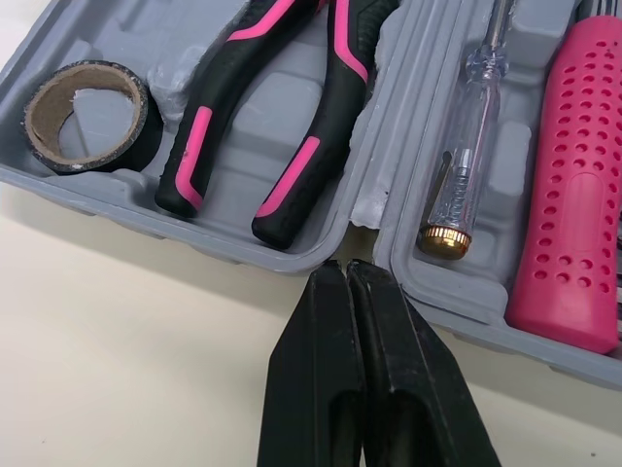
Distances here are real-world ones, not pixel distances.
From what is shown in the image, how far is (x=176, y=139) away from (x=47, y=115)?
4.8 centimetres

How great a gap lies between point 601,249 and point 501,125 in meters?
0.046

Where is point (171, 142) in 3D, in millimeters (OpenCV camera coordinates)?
(-47, -30, 125)

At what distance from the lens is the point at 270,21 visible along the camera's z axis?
0.124m

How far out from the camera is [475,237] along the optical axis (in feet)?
0.377

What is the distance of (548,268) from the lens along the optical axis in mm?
98

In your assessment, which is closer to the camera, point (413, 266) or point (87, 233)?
point (413, 266)

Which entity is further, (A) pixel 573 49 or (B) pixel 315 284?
(A) pixel 573 49

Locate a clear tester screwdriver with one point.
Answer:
[466,165]

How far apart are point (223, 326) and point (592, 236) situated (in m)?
0.107

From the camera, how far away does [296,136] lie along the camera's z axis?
0.123m

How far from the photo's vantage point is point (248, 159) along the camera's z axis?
12.4 centimetres

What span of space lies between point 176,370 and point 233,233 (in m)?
0.045

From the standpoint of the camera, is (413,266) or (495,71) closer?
(413,266)

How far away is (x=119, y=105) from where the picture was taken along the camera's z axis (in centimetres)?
12.8

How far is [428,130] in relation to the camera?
0.361 feet

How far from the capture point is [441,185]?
0.109m

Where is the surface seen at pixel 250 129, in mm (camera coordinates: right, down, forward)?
(-21, -34, 124)
